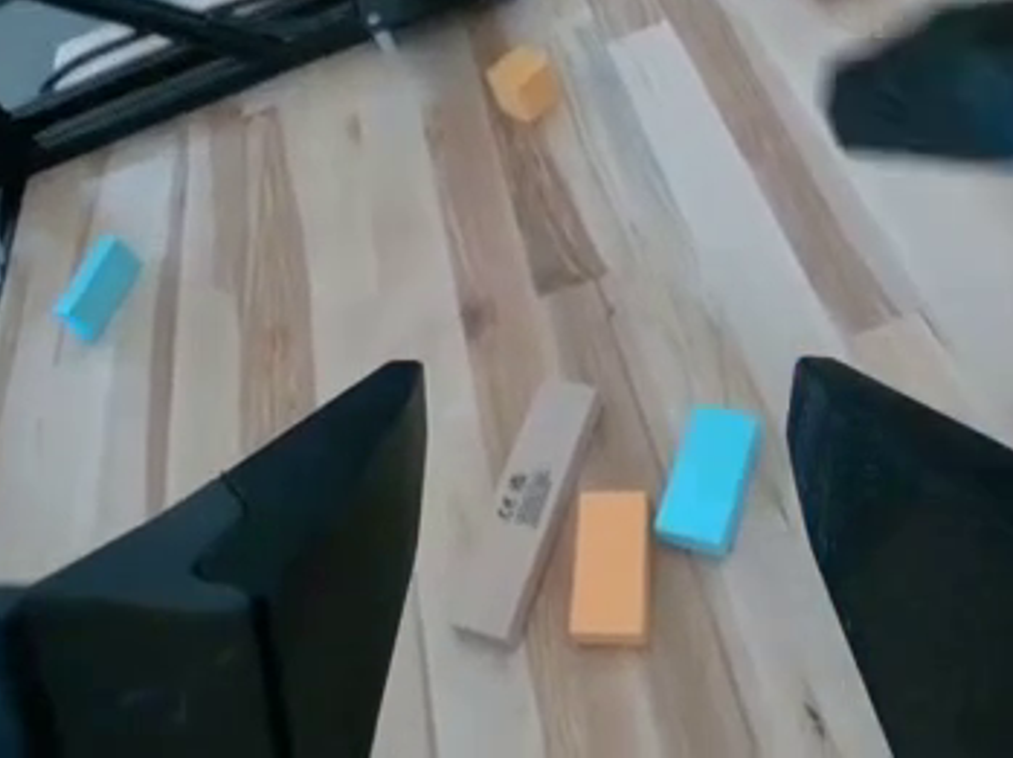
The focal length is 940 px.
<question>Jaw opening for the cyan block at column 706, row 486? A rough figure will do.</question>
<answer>about 3 cm</answer>
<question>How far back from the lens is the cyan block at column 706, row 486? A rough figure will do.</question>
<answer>about 40 cm</answer>
